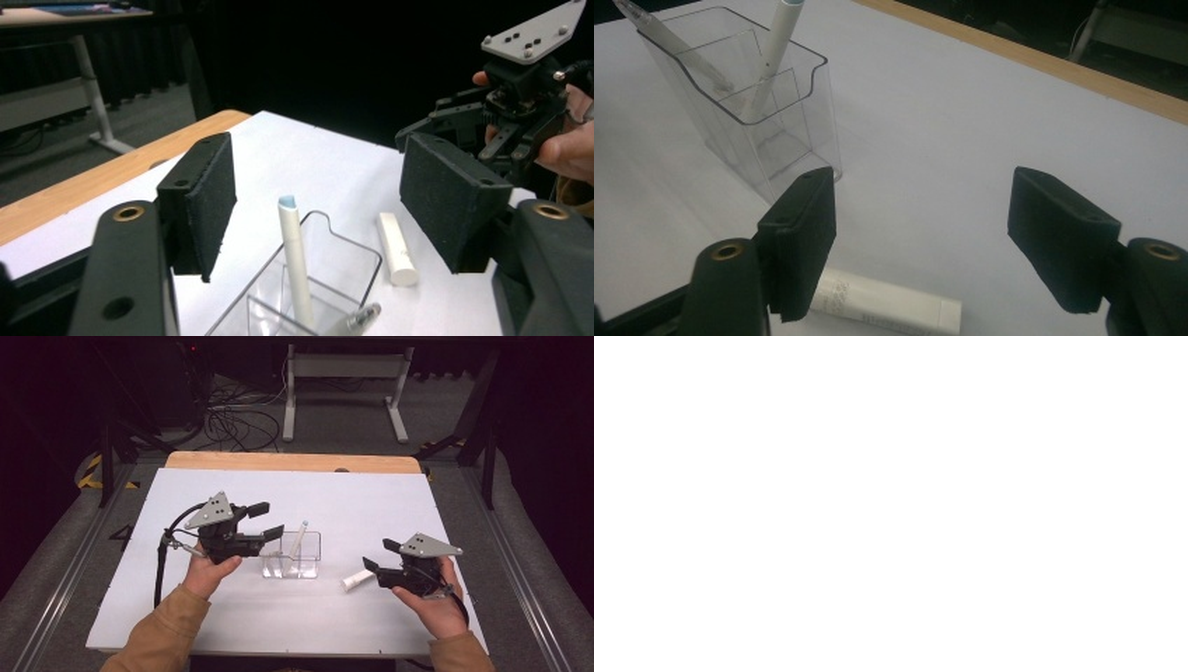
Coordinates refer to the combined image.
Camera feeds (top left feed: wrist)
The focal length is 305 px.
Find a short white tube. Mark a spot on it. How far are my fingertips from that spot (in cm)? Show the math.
Where the fingertips would meet: pixel (323, 173), depth ≈ 11.2 cm
Short white tube: pixel (395, 248), depth ≈ 31.5 cm
Forward = object depth - fingertip depth = 31.5 - 11.2 = 20.3 cm
Right of the fingertips ≈ 9.3 cm
Down from the fingertips ≈ 8.1 cm
Straight-line distance = √(forward² + right² + down²) = √(20.3² + 9.3² + 8.1²) = 23.8 cm
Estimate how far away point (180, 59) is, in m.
2.72
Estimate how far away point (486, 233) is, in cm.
7.6
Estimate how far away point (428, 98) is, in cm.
73.4
